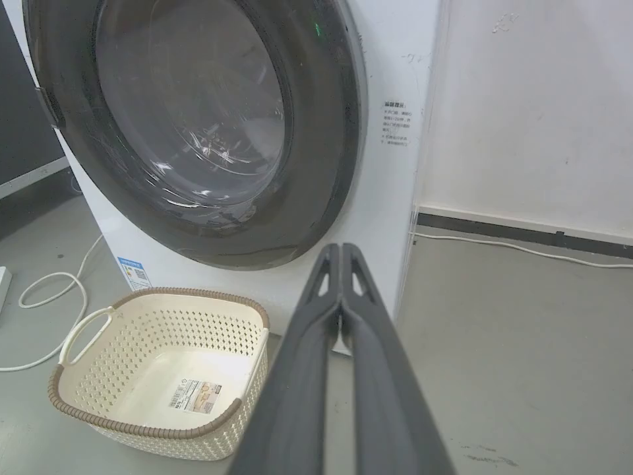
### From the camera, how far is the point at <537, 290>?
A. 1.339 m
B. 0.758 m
B

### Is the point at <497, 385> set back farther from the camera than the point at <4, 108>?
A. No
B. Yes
A

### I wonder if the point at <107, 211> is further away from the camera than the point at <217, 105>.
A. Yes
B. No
A

